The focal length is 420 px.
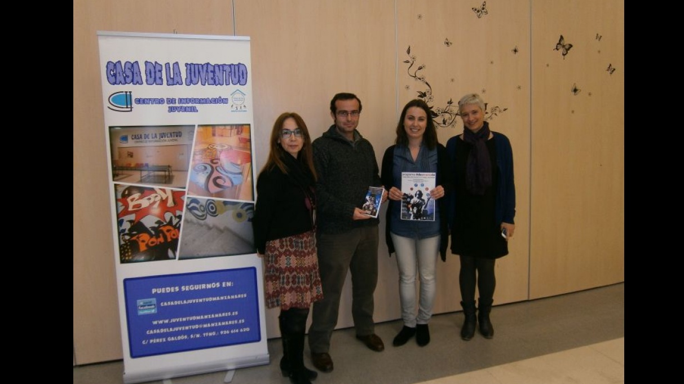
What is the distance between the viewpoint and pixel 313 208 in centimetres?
252

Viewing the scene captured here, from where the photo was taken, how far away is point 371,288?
9.88 feet

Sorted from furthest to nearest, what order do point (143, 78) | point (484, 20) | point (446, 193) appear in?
point (484, 20) > point (446, 193) > point (143, 78)

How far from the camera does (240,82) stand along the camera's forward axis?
2602 mm

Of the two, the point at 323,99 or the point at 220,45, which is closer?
the point at 220,45

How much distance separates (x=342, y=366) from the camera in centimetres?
279

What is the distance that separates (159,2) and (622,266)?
488 cm

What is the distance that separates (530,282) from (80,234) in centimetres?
376

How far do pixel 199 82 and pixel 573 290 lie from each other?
153 inches

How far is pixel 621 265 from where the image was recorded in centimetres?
429

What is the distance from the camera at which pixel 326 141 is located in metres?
2.72

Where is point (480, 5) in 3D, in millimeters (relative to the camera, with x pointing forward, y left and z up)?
(3541, -1180, 1594)

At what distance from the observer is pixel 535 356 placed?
113 inches

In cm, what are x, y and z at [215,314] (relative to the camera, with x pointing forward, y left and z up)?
(265, 80, -77)

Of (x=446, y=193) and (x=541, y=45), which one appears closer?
(x=446, y=193)

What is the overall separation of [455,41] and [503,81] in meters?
0.58

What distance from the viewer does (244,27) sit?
3.01 m

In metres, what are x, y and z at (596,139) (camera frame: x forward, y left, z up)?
(4.06, -2.51, 0.52)

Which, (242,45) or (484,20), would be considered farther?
(484,20)

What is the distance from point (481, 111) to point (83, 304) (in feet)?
10.2

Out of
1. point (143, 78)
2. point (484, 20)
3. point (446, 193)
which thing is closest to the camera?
point (143, 78)

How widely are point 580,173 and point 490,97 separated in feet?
4.19

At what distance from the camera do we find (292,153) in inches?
96.6
